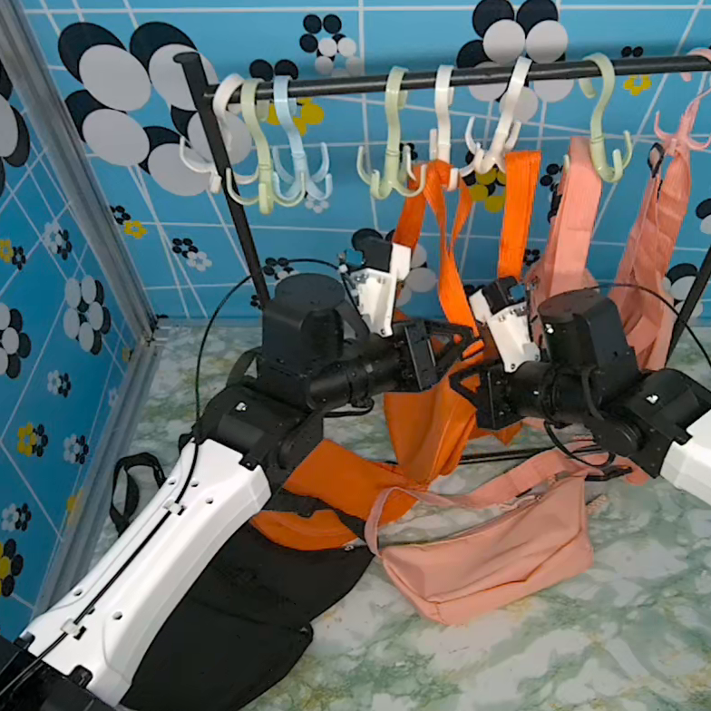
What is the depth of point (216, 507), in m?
0.480
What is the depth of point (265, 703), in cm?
82.6
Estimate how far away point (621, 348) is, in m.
0.581
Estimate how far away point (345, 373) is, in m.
0.588
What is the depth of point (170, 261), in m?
1.168
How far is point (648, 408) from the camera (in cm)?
54.4
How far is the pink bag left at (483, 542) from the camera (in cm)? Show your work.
Edges: (378, 563), (588, 520)
Physical size ≈ 28.7 cm
Size in pixels = sqrt((588 - 378)^2 + (563 - 520)^2) = 214 px
Focal length ≈ 670 px
Distance = focal length * physical size / size in pixels = 670 * 28.7 / 214 = 89.9 cm
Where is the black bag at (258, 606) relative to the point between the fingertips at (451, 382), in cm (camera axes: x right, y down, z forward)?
-24.8, 29.5, 11.9
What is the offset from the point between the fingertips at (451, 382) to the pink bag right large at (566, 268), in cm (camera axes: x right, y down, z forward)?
13.6, -13.3, 2.4
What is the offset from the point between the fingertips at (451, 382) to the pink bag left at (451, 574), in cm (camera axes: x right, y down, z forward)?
0.5, 25.2, 11.5
